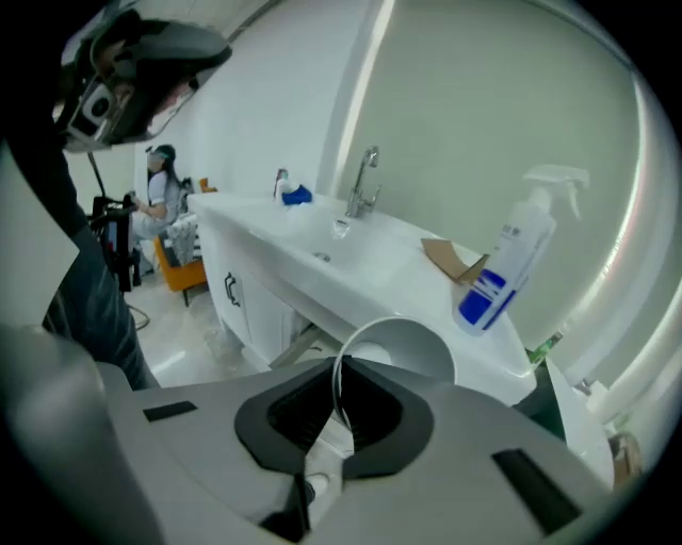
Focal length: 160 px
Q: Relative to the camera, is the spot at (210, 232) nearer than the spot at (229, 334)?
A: Yes.
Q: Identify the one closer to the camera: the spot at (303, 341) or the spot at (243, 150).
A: The spot at (303, 341).
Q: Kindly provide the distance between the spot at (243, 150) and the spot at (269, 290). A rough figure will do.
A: 124 centimeters.
